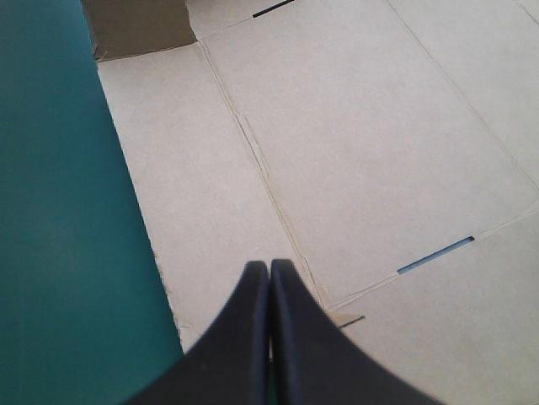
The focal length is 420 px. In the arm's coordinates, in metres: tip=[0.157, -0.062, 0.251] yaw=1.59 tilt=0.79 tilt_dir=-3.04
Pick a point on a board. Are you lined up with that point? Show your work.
Board: at (379, 152)
Going straight down, the gripper lands at: (294, 336)
Error right in the picture ≈ 0.077 m
Error up in the picture ≈ 0.137 m
Picture right, in the arm's axes = (cos(yaw), sin(yaw)) = (cos(1.59), sin(1.59)) = (-0.019, 1.000)
Picture up, in the arm's axes = (-sin(yaw), cos(yaw)) = (-1.000, -0.019)
Move = error right · picture right + error up · picture up = 0.077 · (-0.019, 1.000) + 0.137 · (-1.000, -0.019) = (-0.138, 0.074) m
Goal = tip + move = (0.157, -0.062) + (-0.138, 0.074) = (0.019, 0.012) m
Distance to move = √((-0.138)² + 0.074²) = 0.157 m
Lined up (within 0.02 m)? 0.157 ≥ 0.02, so no
